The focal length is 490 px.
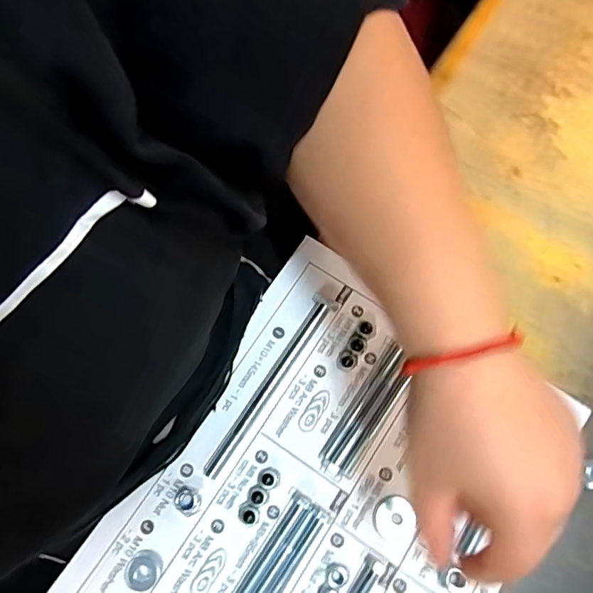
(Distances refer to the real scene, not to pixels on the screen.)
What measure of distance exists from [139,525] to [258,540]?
0.269 ft

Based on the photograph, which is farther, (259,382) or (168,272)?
(259,382)

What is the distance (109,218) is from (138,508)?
0.794ft

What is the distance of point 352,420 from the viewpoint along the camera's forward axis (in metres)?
0.349

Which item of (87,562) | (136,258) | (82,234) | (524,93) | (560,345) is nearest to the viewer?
(82,234)

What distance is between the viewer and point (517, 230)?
1.297ft

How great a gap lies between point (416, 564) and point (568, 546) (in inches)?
4.05

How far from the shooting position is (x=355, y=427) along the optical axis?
347 mm

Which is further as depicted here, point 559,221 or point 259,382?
point 559,221

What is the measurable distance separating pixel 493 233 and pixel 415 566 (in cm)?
25.4

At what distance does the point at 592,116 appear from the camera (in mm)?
423

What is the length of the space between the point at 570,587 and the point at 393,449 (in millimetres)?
140

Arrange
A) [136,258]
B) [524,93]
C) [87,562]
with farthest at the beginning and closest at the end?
[524,93]
[87,562]
[136,258]

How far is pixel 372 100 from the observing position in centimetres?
26.0

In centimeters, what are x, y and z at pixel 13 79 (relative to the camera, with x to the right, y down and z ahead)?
(-7.4, -5.7, 12.8)

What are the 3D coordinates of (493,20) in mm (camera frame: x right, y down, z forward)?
(182, -255, 450)

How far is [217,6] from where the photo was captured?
0.181 metres

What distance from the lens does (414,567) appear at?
0.321 meters

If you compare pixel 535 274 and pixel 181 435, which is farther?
pixel 535 274

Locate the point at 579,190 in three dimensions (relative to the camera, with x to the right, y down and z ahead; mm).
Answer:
(233, -87, 401)

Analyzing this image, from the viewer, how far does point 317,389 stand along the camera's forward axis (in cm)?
35.6

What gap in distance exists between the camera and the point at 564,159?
0.413 m

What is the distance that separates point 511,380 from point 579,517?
7.07 inches
